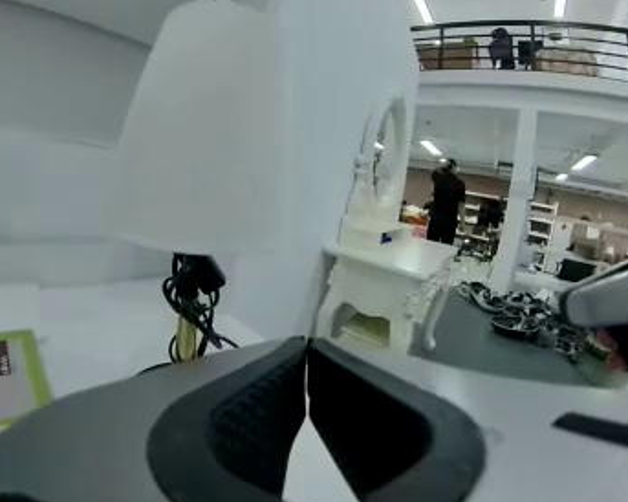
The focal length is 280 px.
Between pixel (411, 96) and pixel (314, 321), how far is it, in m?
roughly 1.696 metres

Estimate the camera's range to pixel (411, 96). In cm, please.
Somewhere near 177.9 centimetres.

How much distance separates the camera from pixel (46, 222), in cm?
Somewhere near 39.2 centimetres.

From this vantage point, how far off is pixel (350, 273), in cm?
I'd say 124.2 centimetres.

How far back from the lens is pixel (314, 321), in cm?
Roughly 139.6 centimetres from the viewpoint.

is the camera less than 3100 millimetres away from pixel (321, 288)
yes

